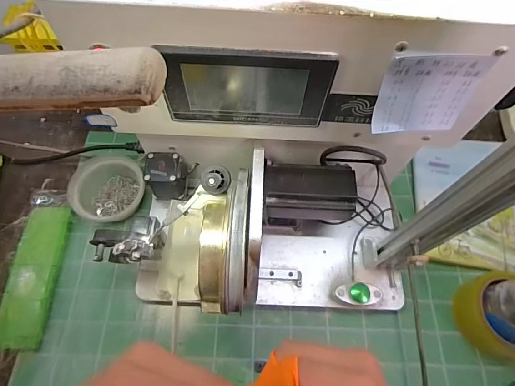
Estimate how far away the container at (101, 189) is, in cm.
50.0
